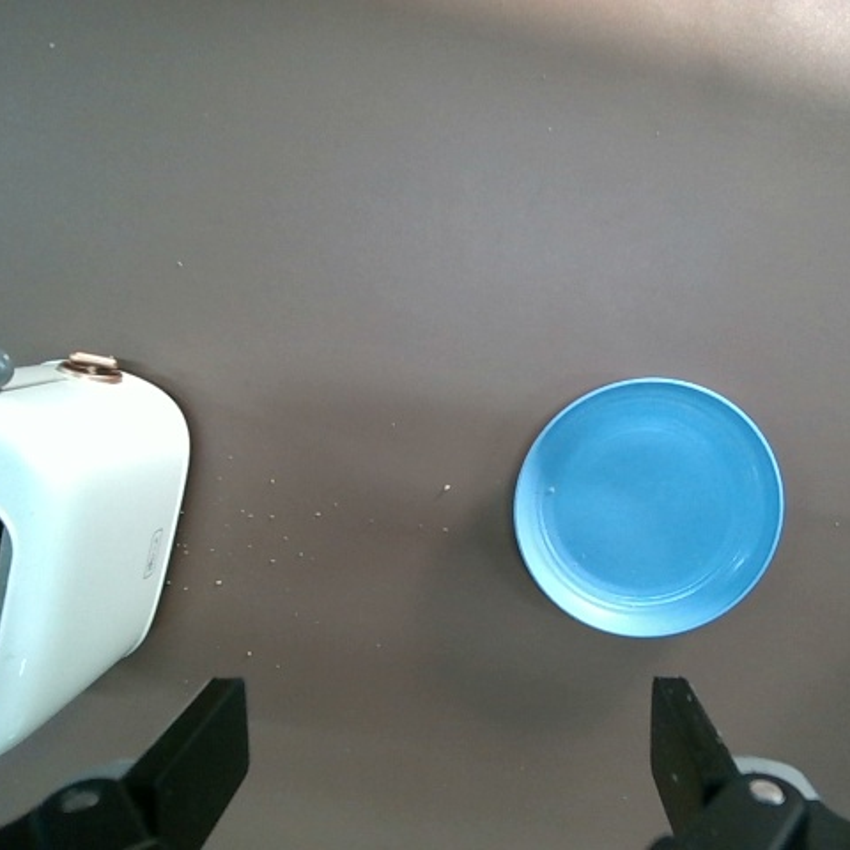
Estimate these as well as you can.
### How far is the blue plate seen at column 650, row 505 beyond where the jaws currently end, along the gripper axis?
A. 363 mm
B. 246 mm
A

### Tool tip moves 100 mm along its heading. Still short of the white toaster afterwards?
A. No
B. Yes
B

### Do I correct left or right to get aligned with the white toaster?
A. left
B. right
A

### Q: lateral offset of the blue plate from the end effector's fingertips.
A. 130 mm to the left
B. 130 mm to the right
B

